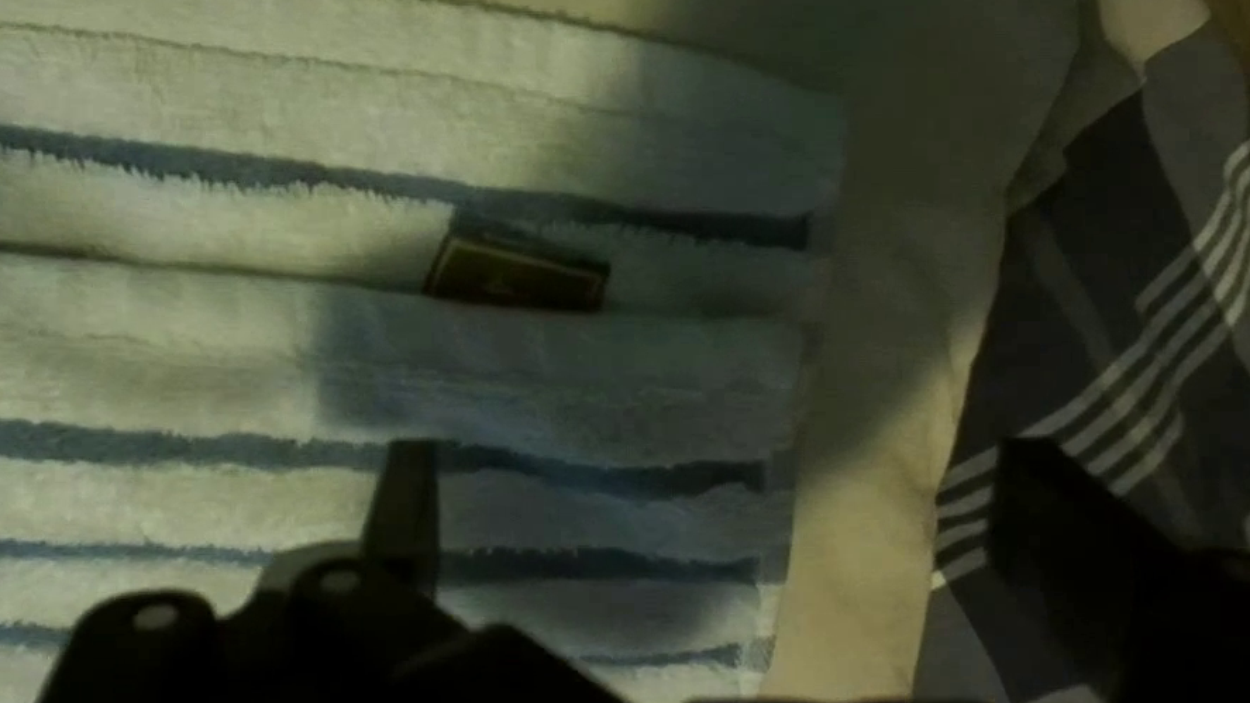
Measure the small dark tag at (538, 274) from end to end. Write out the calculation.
Real span: about 3.3 cm
Edges: (437, 255), (604, 288)
Span in the image = sqrt((604 - 437)^2 + (288 - 255)^2) = 170 px
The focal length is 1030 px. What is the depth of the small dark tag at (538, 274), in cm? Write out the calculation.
Depth = focal length * real span / span in the image = 1030 * 3.3 / 170 = 20.0 cm
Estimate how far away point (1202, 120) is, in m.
0.360
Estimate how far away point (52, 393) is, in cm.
19.8
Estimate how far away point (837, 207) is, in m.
0.219
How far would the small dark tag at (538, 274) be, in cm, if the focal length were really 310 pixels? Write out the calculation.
Depth = focal length * real span / span in the image = 310 * 3.3 / 170 = 6.0 cm
